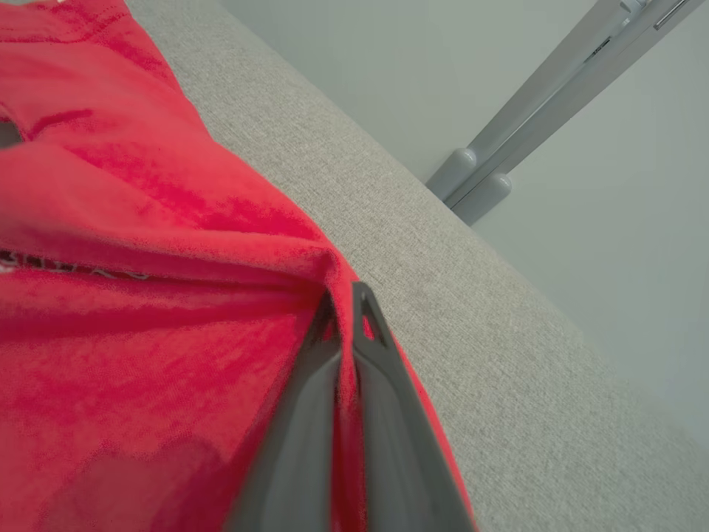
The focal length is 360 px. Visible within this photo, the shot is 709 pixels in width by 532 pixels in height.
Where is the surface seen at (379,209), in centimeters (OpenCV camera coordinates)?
(1.5, -3.4, 22.3)

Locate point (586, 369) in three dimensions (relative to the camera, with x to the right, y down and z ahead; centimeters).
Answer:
(14.6, 6.6, 23.6)

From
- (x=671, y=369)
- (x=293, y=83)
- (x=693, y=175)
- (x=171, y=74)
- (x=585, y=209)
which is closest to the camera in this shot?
(x=171, y=74)

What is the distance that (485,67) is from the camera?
44.8 cm

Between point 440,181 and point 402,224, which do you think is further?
point 440,181

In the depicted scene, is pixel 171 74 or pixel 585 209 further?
pixel 585 209

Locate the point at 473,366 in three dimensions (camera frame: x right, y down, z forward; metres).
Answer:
(0.062, 0.053, 0.195)

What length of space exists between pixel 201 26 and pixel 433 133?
0.37 metres

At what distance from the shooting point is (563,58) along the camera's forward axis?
40.7 centimetres

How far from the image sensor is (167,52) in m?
0.21

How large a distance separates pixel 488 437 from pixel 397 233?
0.382 ft

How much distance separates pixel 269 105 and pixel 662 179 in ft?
1.51

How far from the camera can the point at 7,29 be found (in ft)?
0.46

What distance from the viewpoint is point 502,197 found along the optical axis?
537 millimetres

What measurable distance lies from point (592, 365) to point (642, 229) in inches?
13.09

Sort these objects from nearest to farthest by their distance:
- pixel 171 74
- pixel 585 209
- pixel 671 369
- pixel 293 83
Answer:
pixel 171 74 → pixel 293 83 → pixel 585 209 → pixel 671 369

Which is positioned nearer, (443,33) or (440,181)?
(443,33)

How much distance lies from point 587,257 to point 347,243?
47.6 cm

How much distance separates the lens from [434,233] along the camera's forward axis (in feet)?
0.78

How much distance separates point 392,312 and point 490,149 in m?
0.40

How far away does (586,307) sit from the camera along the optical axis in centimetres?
58.0

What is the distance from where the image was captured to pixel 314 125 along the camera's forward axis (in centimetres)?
23.7

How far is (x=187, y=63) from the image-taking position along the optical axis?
0.693 ft
